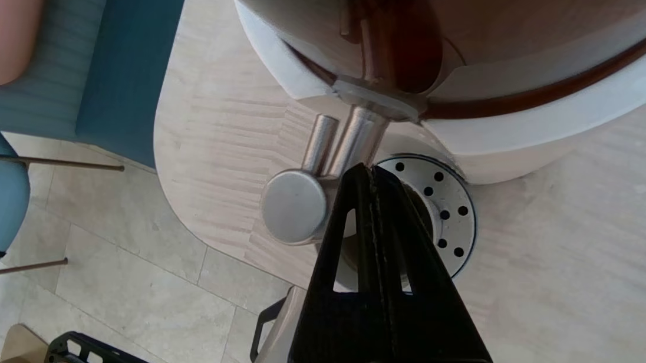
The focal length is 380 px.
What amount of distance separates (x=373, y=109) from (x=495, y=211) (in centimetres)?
24.6

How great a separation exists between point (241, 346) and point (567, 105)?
135.1cm

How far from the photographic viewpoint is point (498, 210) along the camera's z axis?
33.3cm

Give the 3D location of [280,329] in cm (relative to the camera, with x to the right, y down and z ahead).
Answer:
(-10.6, 36.9, 94.0)

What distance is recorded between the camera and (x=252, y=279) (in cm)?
127.7

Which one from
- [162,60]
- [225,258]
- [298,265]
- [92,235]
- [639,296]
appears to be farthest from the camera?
[92,235]

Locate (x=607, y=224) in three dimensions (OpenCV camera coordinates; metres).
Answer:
(0.231, 0.035, 0.299)

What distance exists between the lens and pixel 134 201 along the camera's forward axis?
4.917 feet

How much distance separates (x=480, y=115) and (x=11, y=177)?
1426 mm

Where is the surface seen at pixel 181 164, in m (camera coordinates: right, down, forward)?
(-0.177, -0.022, 0.480)

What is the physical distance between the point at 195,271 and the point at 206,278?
0.052 metres

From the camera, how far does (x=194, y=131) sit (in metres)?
0.474

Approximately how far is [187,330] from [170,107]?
113.4 cm

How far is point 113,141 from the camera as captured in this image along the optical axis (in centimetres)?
96.0

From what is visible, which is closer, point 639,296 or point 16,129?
point 639,296

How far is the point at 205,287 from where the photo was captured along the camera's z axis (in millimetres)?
1355

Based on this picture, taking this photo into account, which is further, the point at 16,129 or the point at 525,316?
the point at 16,129

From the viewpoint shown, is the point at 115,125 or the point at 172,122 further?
the point at 115,125

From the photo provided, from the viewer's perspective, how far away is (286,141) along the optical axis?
42.2 centimetres

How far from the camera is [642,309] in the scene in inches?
11.29

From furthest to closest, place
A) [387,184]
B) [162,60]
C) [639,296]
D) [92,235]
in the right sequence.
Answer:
[92,235] → [162,60] → [639,296] → [387,184]

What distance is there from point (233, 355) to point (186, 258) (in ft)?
1.255

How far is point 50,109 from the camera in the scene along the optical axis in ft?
3.155
